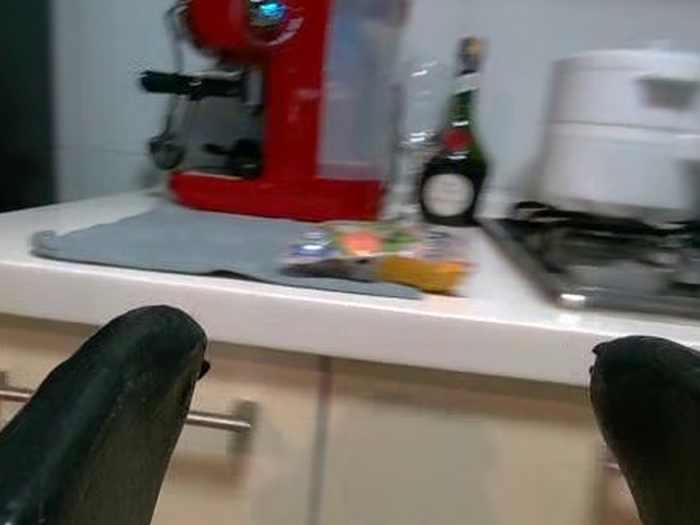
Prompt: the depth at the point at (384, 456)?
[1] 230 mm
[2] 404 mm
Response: 2

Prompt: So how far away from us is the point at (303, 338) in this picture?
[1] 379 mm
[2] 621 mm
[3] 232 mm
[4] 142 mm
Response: 1

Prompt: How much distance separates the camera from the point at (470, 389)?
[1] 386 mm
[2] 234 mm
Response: 1

